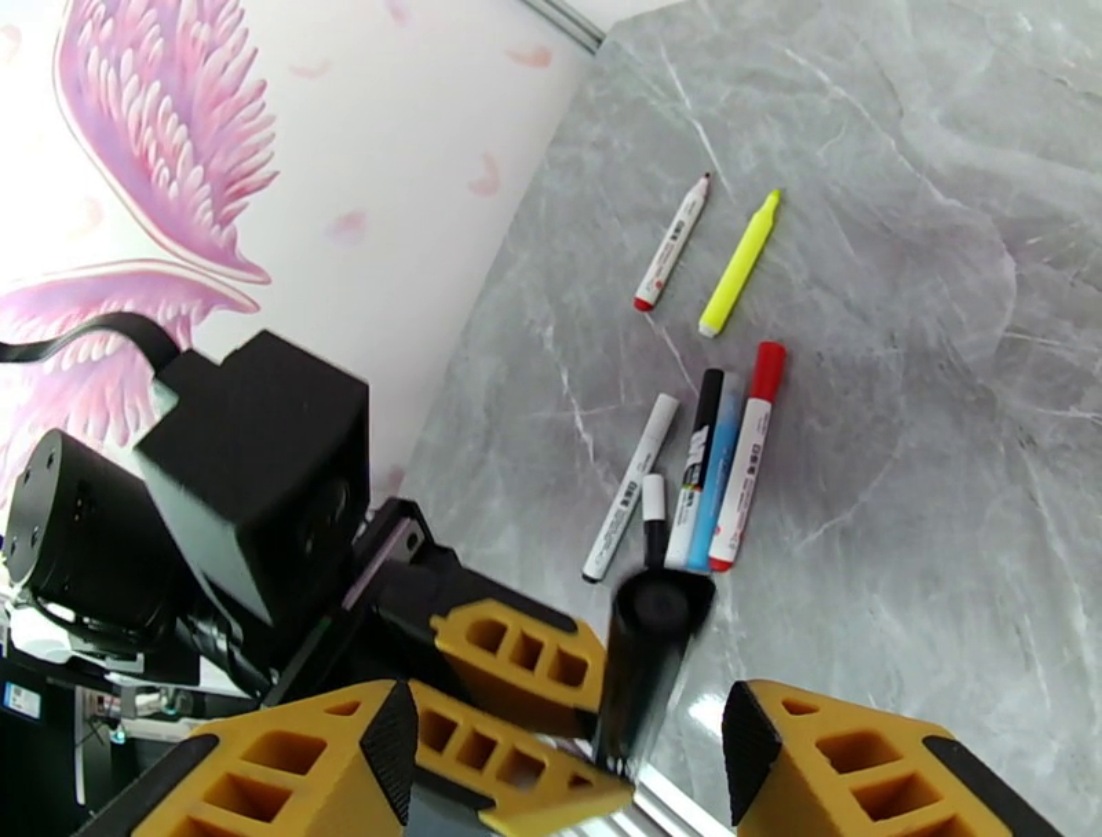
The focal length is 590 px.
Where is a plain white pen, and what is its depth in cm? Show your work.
Position in the image: (626, 501)
Edges: (590, 581), (671, 396)
Span in pixels = sqrt((671 - 590)**2 + (581 - 396)**2) = 202 px
True span ~ 14.3 cm
Depth = focal length * true span / span in pixels = 590 * 14.3 / 202 = 41.8 cm
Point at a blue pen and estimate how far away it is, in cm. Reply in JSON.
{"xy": [721, 454], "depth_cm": 35.6}
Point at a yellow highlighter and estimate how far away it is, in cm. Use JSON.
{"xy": [725, 295], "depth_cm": 38.9}
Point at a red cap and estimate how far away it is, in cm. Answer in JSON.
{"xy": [770, 353], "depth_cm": 34.8}
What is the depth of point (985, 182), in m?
0.263
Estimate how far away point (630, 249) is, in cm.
49.4
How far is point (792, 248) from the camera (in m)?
0.369
